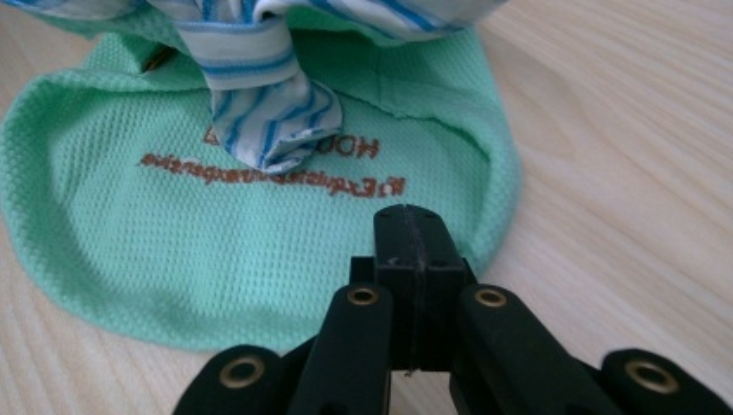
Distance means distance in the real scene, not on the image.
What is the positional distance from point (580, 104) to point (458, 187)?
74 millimetres

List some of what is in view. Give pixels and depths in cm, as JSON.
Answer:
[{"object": "green cloth", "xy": [215, 249], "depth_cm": 9.8}]

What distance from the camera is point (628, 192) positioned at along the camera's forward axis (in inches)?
5.05

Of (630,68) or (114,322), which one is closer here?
(114,322)

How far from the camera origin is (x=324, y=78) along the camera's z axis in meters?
0.137

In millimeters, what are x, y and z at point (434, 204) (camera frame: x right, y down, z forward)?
(20, -1, 107)

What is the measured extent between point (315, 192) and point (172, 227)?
4.0 centimetres

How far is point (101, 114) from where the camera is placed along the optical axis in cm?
12.3

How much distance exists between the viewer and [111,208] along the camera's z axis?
10.6 cm

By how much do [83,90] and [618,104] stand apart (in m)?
0.191

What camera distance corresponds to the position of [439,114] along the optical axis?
118 mm

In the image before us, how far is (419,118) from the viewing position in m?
0.123

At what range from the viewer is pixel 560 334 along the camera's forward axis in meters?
0.112

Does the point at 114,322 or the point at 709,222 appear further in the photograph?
the point at 709,222

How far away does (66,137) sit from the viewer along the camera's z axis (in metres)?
0.118

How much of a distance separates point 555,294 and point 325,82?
10.4 centimetres

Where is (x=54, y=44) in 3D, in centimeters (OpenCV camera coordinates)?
(-14.7, -7.7, 17.6)

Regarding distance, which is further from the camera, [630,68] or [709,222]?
[630,68]
